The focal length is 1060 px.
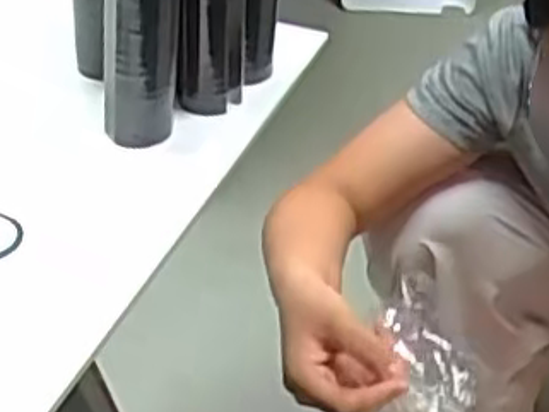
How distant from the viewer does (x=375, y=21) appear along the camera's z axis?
7.963 ft

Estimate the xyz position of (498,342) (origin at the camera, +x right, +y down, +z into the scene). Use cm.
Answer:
(22.2, 13.7, 108.7)

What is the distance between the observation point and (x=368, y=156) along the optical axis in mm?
1012

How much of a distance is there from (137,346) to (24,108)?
23.32 inches

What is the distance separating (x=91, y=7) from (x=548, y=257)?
617 mm

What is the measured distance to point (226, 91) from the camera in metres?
0.564

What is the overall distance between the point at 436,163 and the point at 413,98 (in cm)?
6.6

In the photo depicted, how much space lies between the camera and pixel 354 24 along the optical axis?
2.419m

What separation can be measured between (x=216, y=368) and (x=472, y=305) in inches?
16.49

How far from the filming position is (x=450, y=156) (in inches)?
39.69

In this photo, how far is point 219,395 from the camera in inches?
52.82

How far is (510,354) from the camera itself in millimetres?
1105

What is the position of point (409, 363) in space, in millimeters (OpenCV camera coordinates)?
(87, 102, 703)

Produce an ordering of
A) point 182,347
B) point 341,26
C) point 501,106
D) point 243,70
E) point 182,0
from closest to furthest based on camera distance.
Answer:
point 182,0 < point 243,70 < point 501,106 < point 182,347 < point 341,26

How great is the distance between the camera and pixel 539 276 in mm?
1052

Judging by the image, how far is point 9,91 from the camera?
0.767 meters

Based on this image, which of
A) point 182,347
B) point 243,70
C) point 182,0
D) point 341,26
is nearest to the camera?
point 182,0

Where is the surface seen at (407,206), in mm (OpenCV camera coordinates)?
(127, 0, 1033)

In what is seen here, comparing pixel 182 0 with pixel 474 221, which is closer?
pixel 182 0

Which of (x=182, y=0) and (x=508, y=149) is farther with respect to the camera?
(x=508, y=149)

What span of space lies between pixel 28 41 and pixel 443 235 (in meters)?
0.440

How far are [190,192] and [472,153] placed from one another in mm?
459

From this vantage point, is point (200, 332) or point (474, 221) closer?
point (474, 221)
